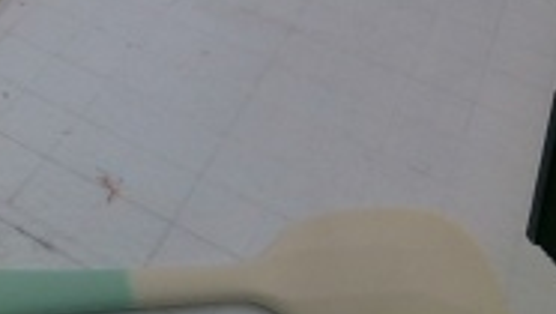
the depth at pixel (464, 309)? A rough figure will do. ~203 mm
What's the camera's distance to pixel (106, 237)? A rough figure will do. ~195 mm
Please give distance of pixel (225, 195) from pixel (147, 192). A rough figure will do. ~25 mm
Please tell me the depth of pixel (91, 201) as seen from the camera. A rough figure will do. ~200 mm
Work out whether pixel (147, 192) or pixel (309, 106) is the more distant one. pixel (309, 106)
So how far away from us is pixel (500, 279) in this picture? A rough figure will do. ~213 mm
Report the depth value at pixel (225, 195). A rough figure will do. ~211 mm
